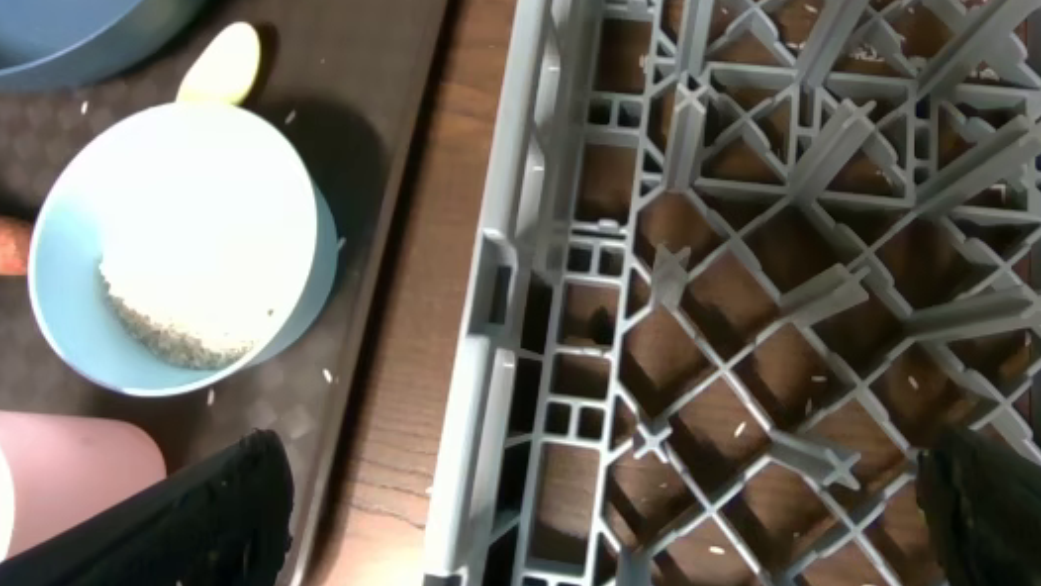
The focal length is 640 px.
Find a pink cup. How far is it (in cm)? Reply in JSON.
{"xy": [56, 468], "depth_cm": 22.1}
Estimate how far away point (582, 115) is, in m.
0.281
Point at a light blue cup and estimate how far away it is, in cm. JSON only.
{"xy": [192, 163], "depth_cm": 28.0}
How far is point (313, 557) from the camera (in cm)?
26.9
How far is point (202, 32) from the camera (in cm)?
32.6
